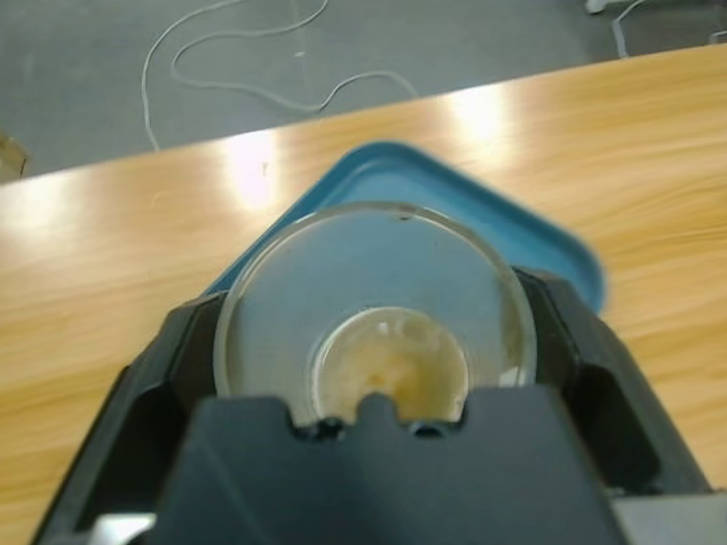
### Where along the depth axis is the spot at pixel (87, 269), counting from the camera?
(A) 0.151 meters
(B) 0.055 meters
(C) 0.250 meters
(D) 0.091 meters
(C) 0.250 meters

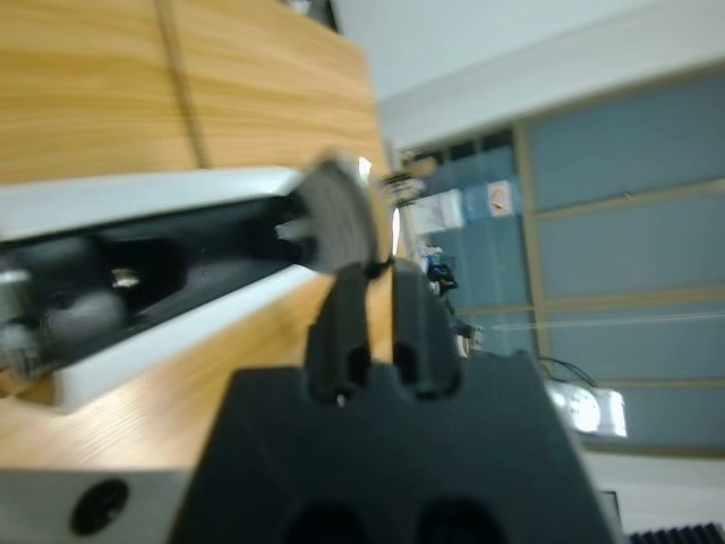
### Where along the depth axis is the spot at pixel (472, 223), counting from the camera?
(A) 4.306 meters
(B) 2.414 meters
(B) 2.414 meters

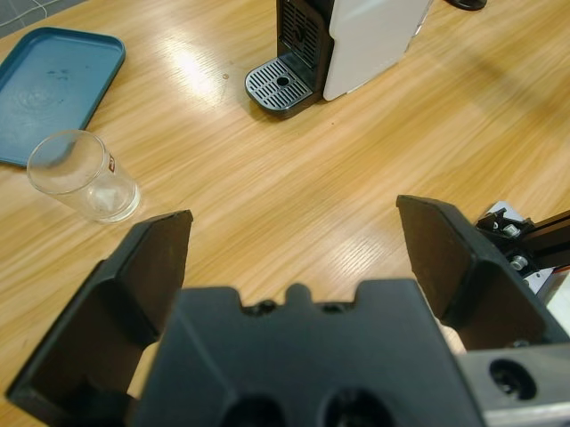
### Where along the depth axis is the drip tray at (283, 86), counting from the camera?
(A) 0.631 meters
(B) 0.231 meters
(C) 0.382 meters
(C) 0.382 meters

